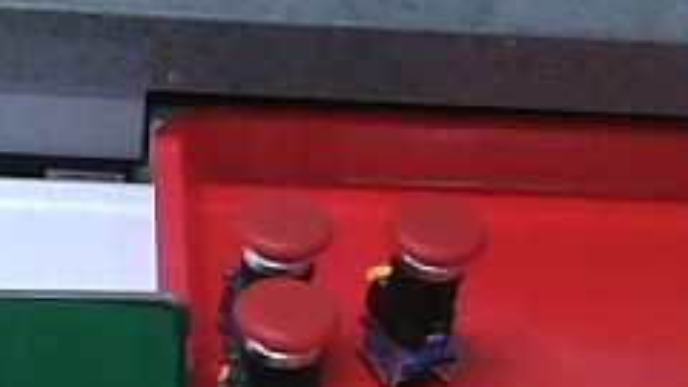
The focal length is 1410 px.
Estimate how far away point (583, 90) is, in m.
0.642
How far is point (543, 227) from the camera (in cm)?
66.9
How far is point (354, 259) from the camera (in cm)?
64.3
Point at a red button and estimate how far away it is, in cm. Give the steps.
Pixel: (282, 316)
Edges: (233, 316), (336, 316)
Size in the image = 336 − 233 = 103 px
Actual size ≈ 3.6 cm
Depth = focal length × actual size ÷ size in the image = 1410 × 3.6 ÷ 103 = 49.3 cm
